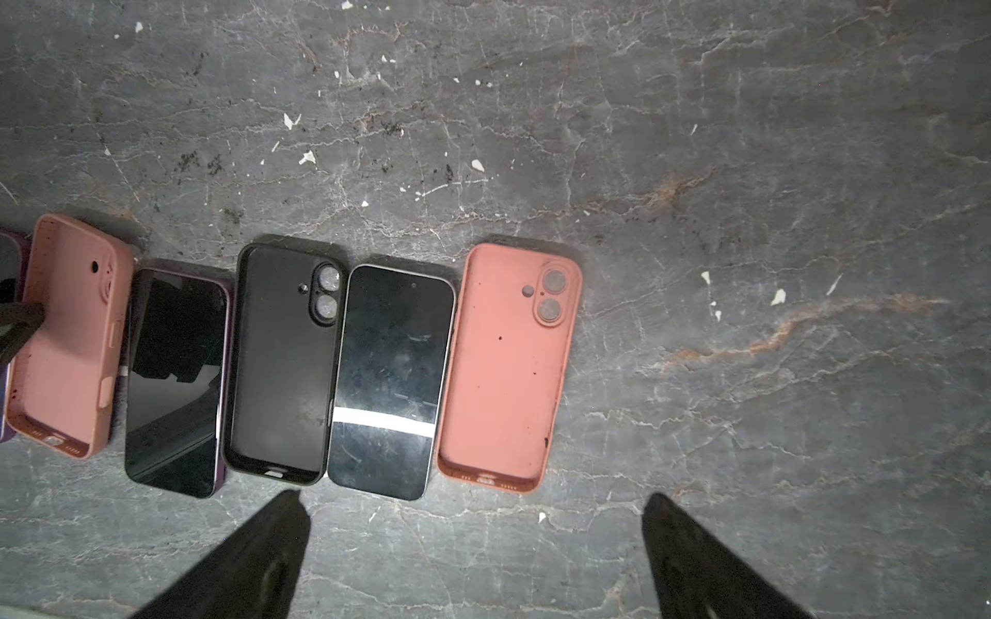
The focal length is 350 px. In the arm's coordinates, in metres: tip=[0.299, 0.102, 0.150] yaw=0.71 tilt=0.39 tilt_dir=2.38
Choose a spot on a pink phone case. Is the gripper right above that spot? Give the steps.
Pink phone case: at (511, 349)
Where the gripper would land: (487, 373)
Error right in the picture ≈ 0.015 m
Error up in the picture ≈ 0.016 m
Picture right, in the arm's axes = (cos(yaw), sin(yaw)) = (cos(0.71), sin(0.71)) = (0.758, 0.652)
Picture up, in the arm's axes = (-sin(yaw), cos(yaw)) = (-0.652, 0.758)
Move = error right × picture right + error up × picture up = 0.015 × (0.758, 0.652) + 0.016 × (-0.652, 0.758) = (0.001, 0.022) m
Target = tip + move = (0.299, 0.102) + (0.001, 0.022) = (0.300, 0.124) m
Distance to move = √(0.001² + 0.022²) = 0.022 m
Lined up (within 0.02 m)? 0.022 ≥ 0.02, so no
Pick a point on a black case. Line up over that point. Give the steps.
Black case: at (284, 349)
Where the gripper would land: (487, 373)
Error right in the picture ≈ -0.141 m
Error up in the picture ≈ 0.013 m
Picture right, in the arm's axes = (cos(yaw), sin(yaw)) = (cos(0.71), sin(0.71)) = (0.758, 0.652)
Picture up, in the arm's axes = (-sin(yaw), cos(yaw)) = (-0.652, 0.758)
Move = error right × picture right + error up × picture up = -0.141 × (0.758, 0.652) + 0.013 × (-0.652, 0.758) = (-0.115, -0.082) m
Target = tip + move = (0.299, 0.102) + (-0.115, -0.082) = (0.184, 0.020) m
Distance to move = √((-0.115)² + (-0.082)²) = 0.141 m
Lined up before the move (within 0.02 m)? 0.141 ≥ 0.02, so no
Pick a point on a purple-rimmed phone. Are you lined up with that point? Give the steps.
Purple-rimmed phone: at (173, 375)
Where the gripper would land: (487, 373)
Error right in the picture ≈ -0.221 m
Error up in the picture ≈ -0.005 m
Picture right, in the arm's axes = (cos(yaw), sin(yaw)) = (cos(0.71), sin(0.71)) = (0.758, 0.652)
Picture up, in the arm's axes = (-sin(yaw), cos(yaw)) = (-0.652, 0.758)
Move = error right × picture right + error up × picture up = -0.221 × (0.758, 0.652) + (-0.005) × (-0.652, 0.758) = (-0.164, -0.148) m
Target = tip + move = (0.299, 0.102) + (-0.164, -0.148) = (0.135, -0.046) m
Distance to move = √((-0.164)² + (-0.148)²) = 0.221 m
Lined up (within 0.02 m)? 0.221 ≥ 0.02, so no
